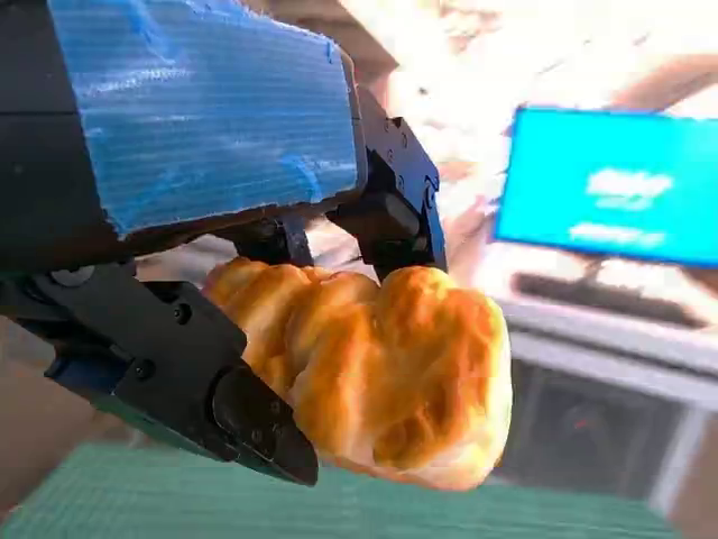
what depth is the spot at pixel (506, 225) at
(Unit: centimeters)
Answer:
114.7
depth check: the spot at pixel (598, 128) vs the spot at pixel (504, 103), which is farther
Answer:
spot at pixel (504, 103)
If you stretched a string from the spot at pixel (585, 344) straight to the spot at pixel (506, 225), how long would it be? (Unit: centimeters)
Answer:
34.8
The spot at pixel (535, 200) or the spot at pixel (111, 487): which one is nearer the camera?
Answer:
spot at pixel (111, 487)
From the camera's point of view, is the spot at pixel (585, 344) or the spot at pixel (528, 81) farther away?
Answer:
spot at pixel (528, 81)
